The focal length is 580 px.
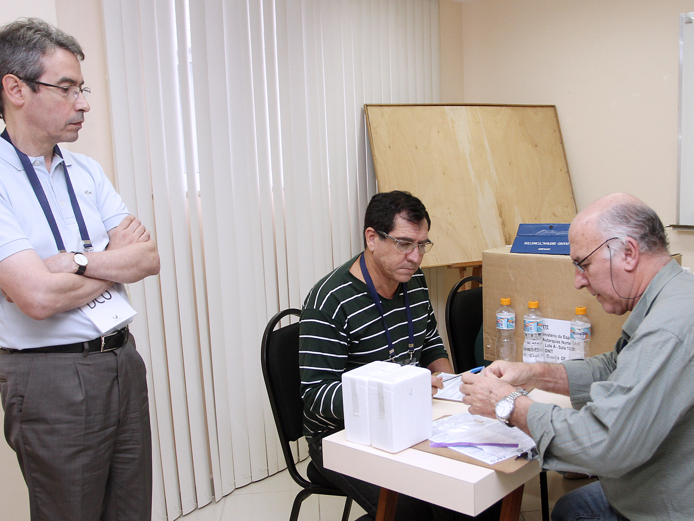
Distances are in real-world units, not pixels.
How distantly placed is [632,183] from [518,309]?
187 centimetres

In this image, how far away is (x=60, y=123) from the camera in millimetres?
1516

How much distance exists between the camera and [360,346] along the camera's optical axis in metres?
1.89

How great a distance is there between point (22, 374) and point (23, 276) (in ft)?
0.87

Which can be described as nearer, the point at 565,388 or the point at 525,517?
the point at 565,388

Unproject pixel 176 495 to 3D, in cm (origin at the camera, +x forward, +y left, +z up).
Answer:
(262, 77, -106)

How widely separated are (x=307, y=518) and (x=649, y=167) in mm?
2819

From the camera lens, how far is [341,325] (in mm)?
1845

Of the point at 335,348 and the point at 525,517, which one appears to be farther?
the point at 525,517

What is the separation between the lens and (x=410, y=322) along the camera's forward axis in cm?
203

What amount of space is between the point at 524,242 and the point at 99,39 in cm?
186

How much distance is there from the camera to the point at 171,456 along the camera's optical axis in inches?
102

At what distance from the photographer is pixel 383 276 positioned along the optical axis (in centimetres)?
198

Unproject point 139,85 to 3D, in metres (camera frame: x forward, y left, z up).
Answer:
(2.39, 0.85, 0.72)

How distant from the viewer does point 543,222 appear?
366 centimetres

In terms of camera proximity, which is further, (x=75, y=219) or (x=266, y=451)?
(x=266, y=451)

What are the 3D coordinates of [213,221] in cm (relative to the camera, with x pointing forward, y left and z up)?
(268, 62, 18)

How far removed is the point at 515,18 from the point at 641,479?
357 centimetres

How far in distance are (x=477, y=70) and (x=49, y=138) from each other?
3.42 metres

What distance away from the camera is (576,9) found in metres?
3.73

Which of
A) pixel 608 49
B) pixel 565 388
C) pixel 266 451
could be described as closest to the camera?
pixel 565 388

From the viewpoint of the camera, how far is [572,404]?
1549 millimetres

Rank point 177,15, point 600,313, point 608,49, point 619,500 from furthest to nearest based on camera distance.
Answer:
point 608,49 → point 177,15 → point 600,313 → point 619,500
